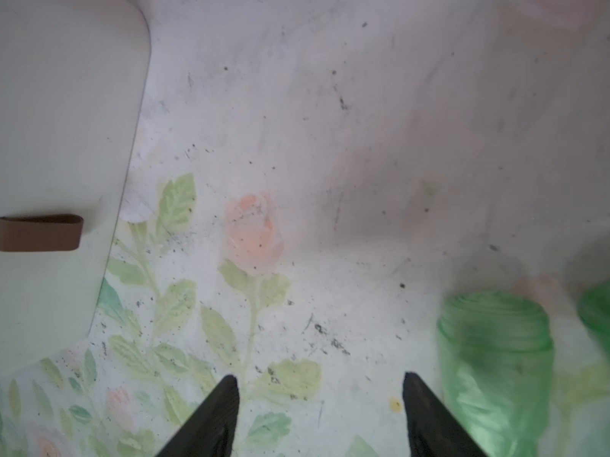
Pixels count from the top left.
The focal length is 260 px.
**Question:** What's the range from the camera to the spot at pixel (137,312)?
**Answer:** 21.5 centimetres

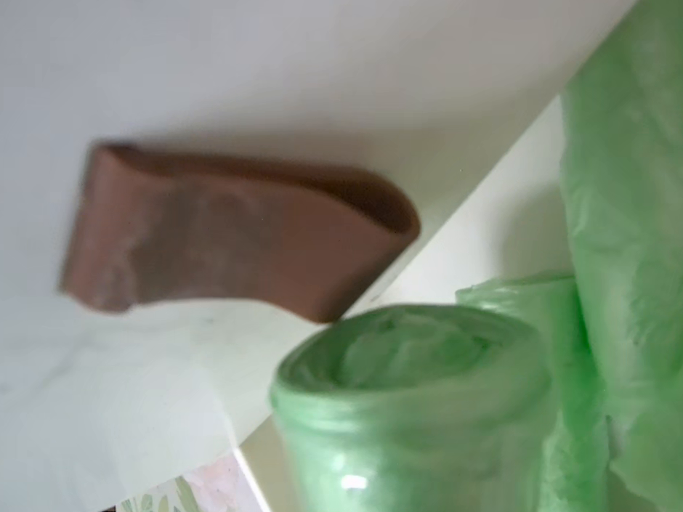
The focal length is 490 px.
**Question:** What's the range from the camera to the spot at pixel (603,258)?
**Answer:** 9.5 centimetres

